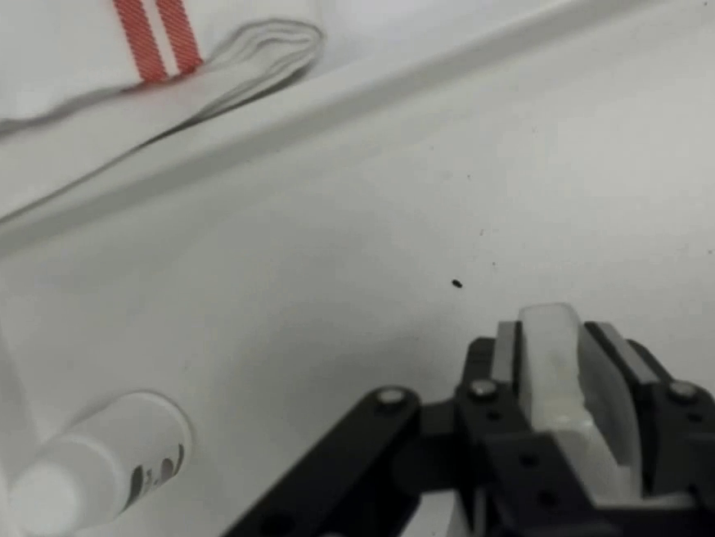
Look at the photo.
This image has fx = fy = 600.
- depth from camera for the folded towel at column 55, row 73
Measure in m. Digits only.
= 0.232
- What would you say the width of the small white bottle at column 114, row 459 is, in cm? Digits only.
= 4.0
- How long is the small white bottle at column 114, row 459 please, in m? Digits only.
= 0.077
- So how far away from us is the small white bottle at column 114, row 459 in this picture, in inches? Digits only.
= 9.3
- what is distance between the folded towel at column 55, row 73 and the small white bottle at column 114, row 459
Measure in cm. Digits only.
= 15.2
